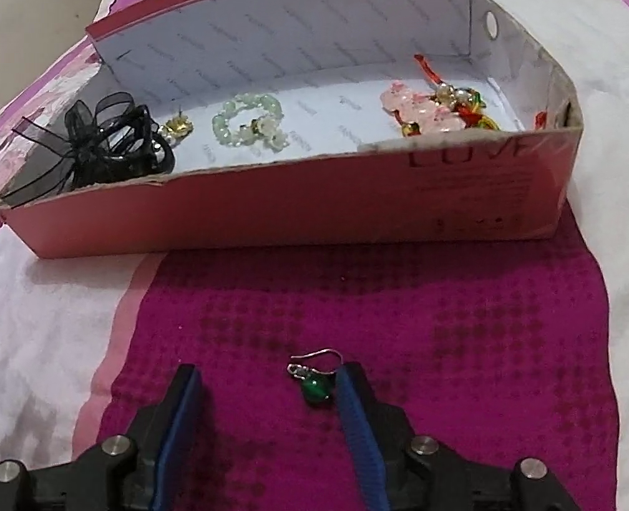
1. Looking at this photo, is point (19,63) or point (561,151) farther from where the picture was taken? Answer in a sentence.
Between point (19,63) and point (561,151), the greater distance from the camera belongs to point (19,63).
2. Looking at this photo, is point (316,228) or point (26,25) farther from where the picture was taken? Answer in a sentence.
Between point (316,228) and point (26,25), the greater distance from the camera belongs to point (26,25).
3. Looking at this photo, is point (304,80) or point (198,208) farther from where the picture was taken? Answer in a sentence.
Between point (304,80) and point (198,208), the greater distance from the camera belongs to point (304,80).
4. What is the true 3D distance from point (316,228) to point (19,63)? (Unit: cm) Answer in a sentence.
The distance of point (316,228) from point (19,63) is about 207.4 centimeters.
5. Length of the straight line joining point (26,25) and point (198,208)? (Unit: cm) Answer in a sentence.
Going straight from point (26,25) to point (198,208) covers 216.9 centimeters.
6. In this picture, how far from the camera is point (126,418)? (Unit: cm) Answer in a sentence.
The camera's distance to point (126,418) comes out to 11.3 centimeters.
